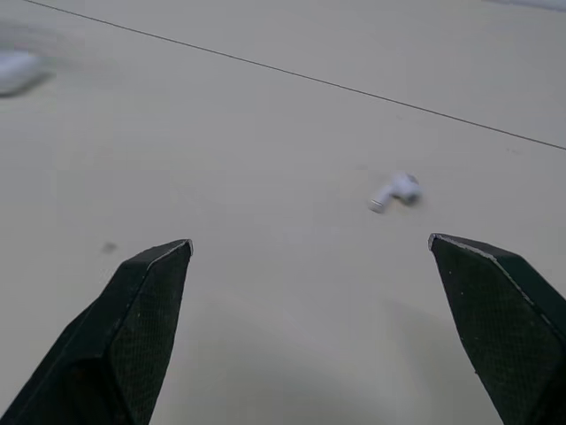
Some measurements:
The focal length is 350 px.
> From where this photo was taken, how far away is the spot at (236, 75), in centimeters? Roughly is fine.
Depth: 27 cm.
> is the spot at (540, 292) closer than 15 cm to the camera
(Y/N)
Y.
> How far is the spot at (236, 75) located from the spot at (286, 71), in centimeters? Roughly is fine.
Around 4 cm.
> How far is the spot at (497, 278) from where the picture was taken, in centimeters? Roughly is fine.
I'd say 7 cm.
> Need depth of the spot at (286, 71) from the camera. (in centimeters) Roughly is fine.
I'd say 28 cm.
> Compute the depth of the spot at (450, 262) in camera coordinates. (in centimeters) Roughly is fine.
Roughly 9 cm from the viewpoint.
